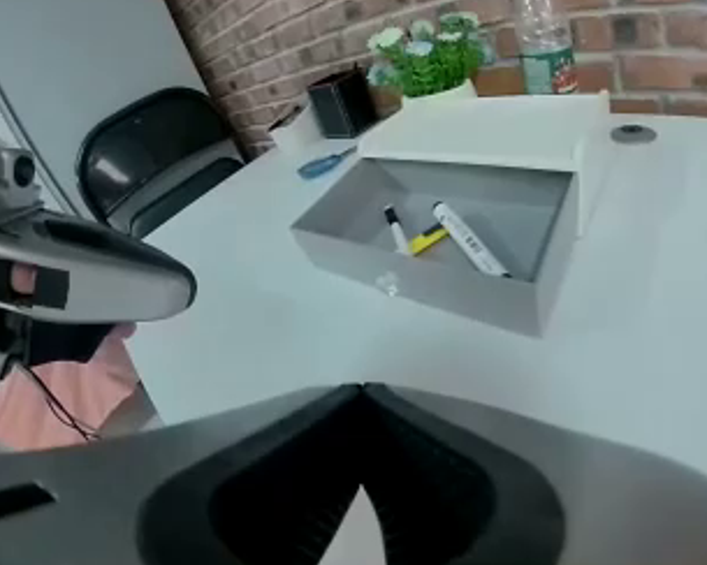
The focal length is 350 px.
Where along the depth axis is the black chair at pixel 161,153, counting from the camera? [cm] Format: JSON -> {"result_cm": 81.3}
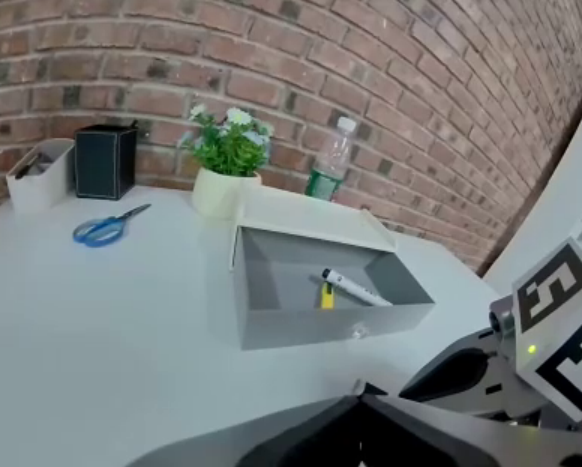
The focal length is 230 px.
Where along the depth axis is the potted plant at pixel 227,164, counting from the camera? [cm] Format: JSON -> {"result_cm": 40.4}
